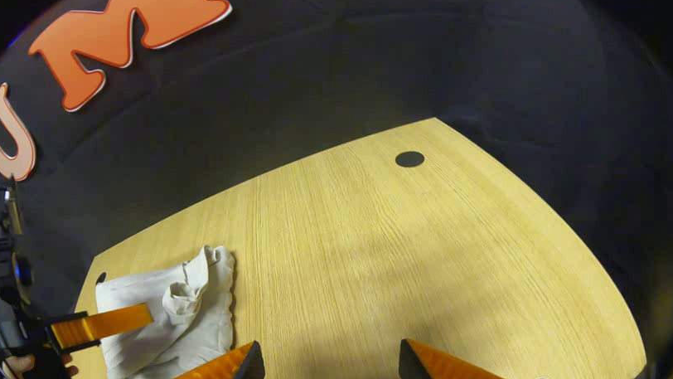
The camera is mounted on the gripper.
Would you say the spot at pixel (521, 323) sits under 110 mm away from the camera? True or false? False
Where along the depth axis is the draped black cloth wall at (455, 53), counting from the camera in mm? 475
Is the spot at pixel (384, 74) at less than 300 mm from the camera? True or false? False
